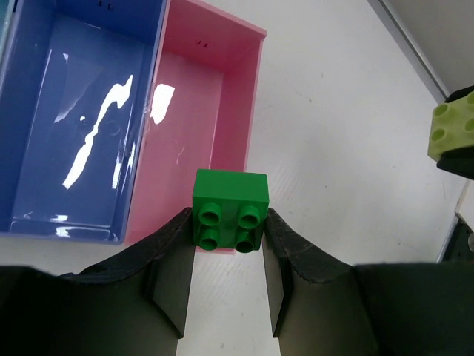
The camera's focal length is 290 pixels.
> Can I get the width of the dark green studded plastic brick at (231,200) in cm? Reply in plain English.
The width of the dark green studded plastic brick at (231,200) is 3.1 centimeters.
